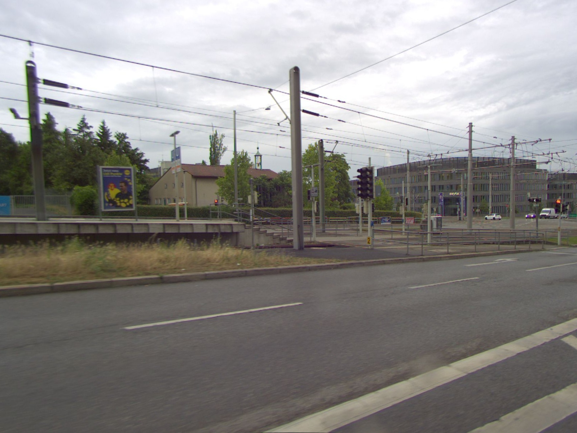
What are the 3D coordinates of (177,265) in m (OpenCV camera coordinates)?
(-2.85, 1.23, 9.22)

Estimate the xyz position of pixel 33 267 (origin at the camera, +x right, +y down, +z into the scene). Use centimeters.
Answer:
(-549, 105, 776)

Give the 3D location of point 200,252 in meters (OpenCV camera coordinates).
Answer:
(-2.56, 1.00, 10.40)

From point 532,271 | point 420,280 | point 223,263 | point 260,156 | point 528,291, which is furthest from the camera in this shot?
point 260,156

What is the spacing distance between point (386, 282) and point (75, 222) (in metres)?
11.1

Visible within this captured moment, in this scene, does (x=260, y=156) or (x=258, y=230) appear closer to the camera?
(x=258, y=230)

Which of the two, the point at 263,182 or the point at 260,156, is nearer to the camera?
the point at 263,182

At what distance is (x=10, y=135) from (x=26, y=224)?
49242 mm

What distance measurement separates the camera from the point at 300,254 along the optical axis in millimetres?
11880

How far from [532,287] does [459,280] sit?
1.53 m

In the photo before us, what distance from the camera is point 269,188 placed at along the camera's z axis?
5968 cm

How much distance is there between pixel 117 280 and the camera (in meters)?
7.75

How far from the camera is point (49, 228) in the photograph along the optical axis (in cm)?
1262

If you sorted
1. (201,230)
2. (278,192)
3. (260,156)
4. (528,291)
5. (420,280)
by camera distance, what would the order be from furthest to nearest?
(260,156) → (278,192) → (201,230) → (420,280) → (528,291)

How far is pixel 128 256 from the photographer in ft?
30.1

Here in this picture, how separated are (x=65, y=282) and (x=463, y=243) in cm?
1771

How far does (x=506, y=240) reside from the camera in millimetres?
22527

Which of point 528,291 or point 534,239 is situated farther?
point 534,239

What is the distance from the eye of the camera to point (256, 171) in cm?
6204

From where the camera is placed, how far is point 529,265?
1203 centimetres

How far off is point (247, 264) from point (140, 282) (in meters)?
2.90

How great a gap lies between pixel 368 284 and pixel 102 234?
36.1 feet

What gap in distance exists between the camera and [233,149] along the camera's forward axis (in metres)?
38.9
